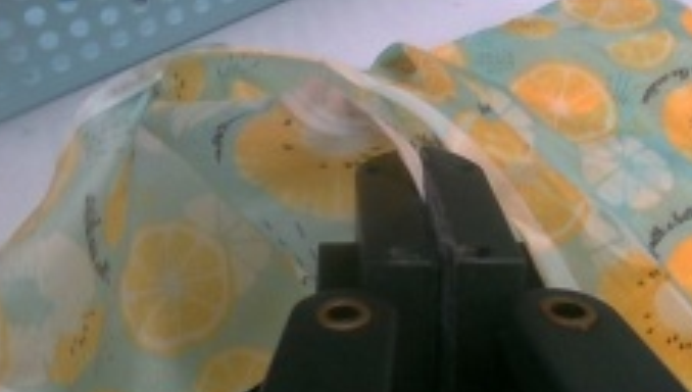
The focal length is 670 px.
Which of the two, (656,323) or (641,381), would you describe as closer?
(641,381)

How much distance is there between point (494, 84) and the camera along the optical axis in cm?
32.5

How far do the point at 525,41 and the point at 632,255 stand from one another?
12.7cm

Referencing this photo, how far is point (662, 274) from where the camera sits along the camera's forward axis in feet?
0.872

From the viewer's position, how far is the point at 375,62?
0.329 meters

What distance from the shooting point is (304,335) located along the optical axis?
6.9 centimetres

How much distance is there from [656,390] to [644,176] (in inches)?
10.08

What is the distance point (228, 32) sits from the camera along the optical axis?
0.355 metres

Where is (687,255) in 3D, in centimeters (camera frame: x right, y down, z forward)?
(14.0, 2.4, 27.2)

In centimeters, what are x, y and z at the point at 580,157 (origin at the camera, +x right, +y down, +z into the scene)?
(10.6, -1.8, 30.0)

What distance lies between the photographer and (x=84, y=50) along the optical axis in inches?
12.47

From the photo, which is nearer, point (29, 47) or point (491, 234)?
point (491, 234)

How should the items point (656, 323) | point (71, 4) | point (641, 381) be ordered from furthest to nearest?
point (71, 4), point (656, 323), point (641, 381)

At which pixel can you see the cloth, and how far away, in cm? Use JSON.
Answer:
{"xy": [687, 124], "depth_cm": 30.4}

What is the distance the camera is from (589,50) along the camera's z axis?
12.97 inches

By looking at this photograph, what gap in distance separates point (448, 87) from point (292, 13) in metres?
0.105

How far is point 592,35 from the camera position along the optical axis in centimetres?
33.4

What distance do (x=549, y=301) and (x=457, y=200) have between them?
23 mm
